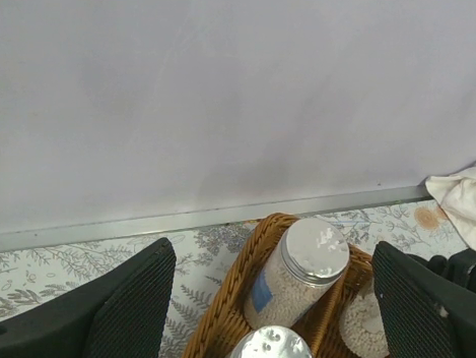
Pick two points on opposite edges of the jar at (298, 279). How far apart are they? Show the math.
Physical size ≈ 5.7 cm
Edge pixels: (267, 259), (321, 295)
Apparent size = √((321 − 267)² + (295 − 259)²) = 65 px
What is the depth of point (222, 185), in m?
0.525
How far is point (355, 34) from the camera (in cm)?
38.6
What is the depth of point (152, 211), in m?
0.520
